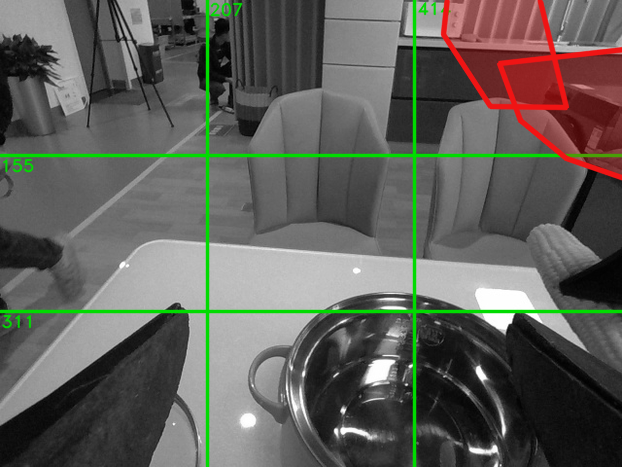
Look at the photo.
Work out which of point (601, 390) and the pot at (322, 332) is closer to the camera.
point (601, 390)
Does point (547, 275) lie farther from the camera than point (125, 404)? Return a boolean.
True
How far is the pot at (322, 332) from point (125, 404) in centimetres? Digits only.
34.7
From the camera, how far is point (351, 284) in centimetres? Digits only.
71.2
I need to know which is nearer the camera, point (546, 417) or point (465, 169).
point (546, 417)
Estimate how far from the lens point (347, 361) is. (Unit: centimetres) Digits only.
44.0
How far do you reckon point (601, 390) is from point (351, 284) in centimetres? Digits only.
64.3
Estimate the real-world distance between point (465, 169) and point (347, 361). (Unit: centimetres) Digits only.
104.6
